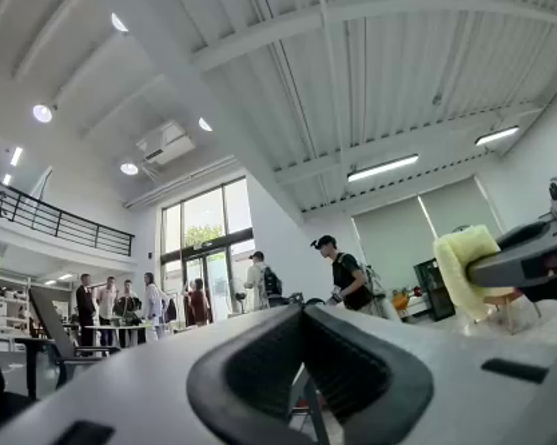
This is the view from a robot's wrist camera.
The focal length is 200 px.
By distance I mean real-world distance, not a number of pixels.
dist point x=358, y=60 to point x=361, y=247 ... 370 centimeters
real distance point x=124, y=186 to point x=211, y=257 ... 398 centimeters
point x=262, y=213 farther than point x=413, y=243 by ... 113 centimeters
point x=211, y=257 or point x=361, y=247 in front ... Point x=361, y=247
point x=393, y=118 range from camera ... 226 centimeters
farther target (point x=358, y=60, point x=124, y=186) ... Point x=124, y=186
